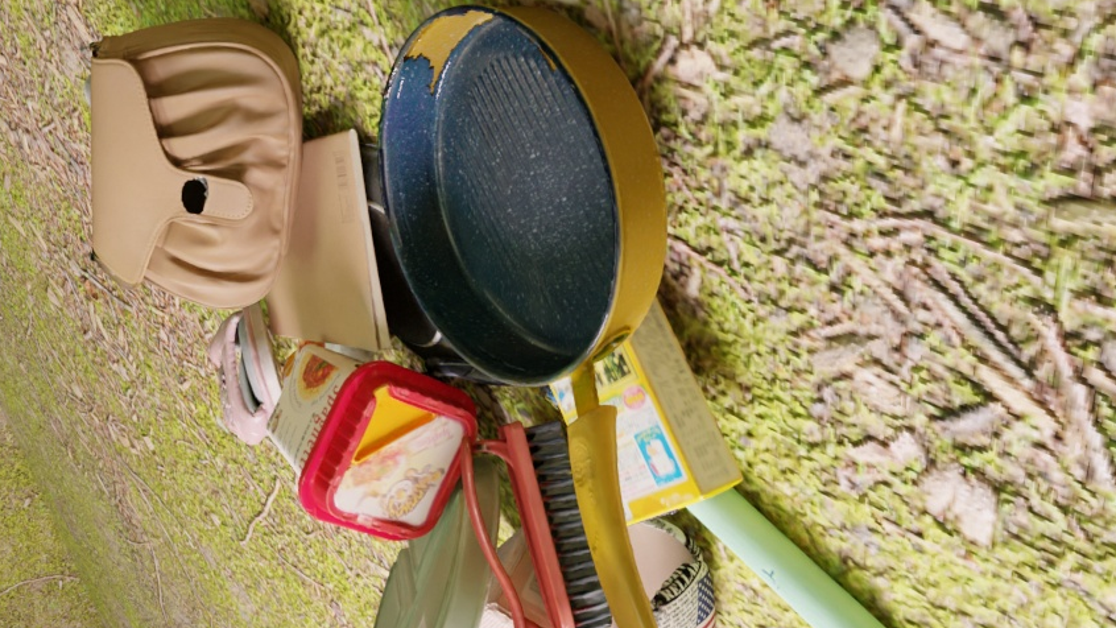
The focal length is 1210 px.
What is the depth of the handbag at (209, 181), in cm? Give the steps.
Edge pixels: (200, 18), (198, 304)
True size ≈ 19.8 cm
Apparent size = √((200 − 198)² + (304 − 18)²) = 286 px
Distance from the camera = focal length × true size ÷ apparent size = 1210 × 19.8 ÷ 286 = 83.8 cm
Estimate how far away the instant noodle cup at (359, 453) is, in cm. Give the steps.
Edge pixels: (270, 417), (461, 481)
True size ≈ 14.3 cm
Apparent size = √((461 − 270)² + (481 − 417)²) = 201 px
Distance from the camera = focal length × true size ÷ apparent size = 1210 × 14.3 ÷ 201 = 86.1 cm
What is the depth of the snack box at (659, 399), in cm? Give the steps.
Edge pixels: (651, 305), (738, 485)
True size ≈ 10.7 cm
Apparent size = √((738 − 651)² + (485 − 305)²) = 200 px
Distance from the camera = focal length × true size ÷ apparent size = 1210 × 10.7 ÷ 200 = 64.7 cm
